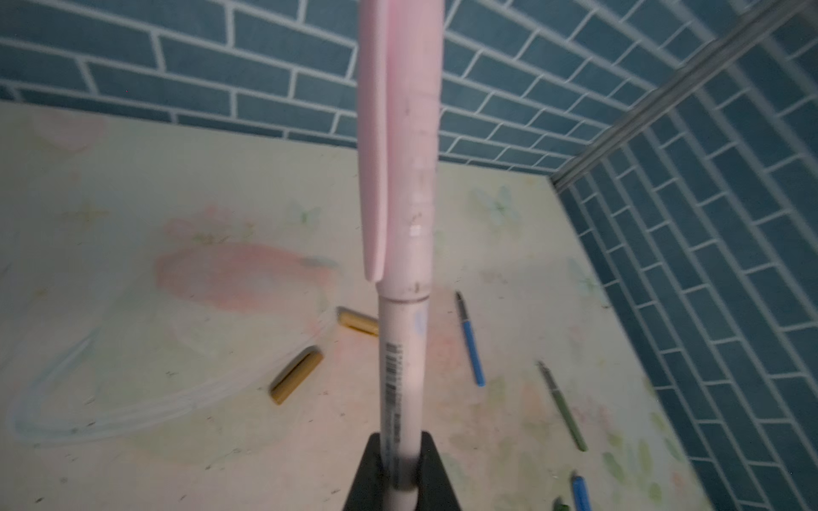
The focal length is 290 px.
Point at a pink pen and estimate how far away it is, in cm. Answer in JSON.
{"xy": [398, 112], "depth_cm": 4.9}
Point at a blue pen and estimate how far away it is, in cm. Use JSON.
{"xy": [461, 304], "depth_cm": 40.5}
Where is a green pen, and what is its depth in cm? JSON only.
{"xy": [543, 369], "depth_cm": 42.9}
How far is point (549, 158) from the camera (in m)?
0.627
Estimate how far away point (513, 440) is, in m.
0.363
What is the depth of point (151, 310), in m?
0.255
